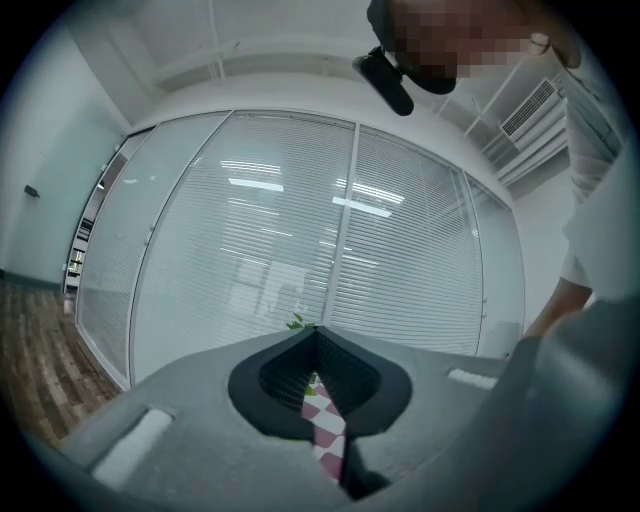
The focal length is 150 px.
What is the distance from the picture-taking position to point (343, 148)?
35.46 inches

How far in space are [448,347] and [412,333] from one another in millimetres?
313

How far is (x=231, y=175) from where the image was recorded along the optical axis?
2.525 ft

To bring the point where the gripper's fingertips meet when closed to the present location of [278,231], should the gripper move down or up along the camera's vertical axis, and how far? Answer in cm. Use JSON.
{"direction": "up", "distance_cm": 16.7}

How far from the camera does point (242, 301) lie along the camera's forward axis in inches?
24.34

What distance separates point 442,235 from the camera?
0.81 meters

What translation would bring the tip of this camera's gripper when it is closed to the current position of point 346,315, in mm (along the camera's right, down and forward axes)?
(113, 221, 538)

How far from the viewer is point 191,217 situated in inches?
26.90

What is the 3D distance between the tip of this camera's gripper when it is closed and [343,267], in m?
0.60

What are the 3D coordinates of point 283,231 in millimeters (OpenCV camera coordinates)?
(-175, -113, 716)

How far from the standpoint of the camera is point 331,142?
907 millimetres

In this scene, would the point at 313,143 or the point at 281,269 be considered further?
the point at 313,143

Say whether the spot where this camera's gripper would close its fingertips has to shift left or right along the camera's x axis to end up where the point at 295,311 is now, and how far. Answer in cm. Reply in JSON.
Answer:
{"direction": "left", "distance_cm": 11.3}

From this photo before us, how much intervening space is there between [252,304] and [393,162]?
49.05 inches

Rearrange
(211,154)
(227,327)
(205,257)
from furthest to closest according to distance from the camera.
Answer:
(211,154) → (205,257) → (227,327)

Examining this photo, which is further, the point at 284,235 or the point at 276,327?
the point at 284,235

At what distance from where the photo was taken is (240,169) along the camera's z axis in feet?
2.58

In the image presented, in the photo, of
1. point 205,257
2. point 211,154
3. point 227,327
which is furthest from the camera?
point 211,154

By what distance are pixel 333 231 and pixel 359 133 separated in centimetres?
90.2

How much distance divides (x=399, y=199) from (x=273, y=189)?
746 millimetres

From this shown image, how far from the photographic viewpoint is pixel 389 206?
81.2cm

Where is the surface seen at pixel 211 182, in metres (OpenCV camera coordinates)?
(-0.653, -0.438, 0.747)

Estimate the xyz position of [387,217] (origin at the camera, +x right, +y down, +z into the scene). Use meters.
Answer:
(0.381, -0.210, 0.792)

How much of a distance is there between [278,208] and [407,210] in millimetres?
748

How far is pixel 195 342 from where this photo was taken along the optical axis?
54.0 cm

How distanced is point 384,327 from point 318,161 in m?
1.00

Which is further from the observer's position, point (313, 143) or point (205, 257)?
point (313, 143)
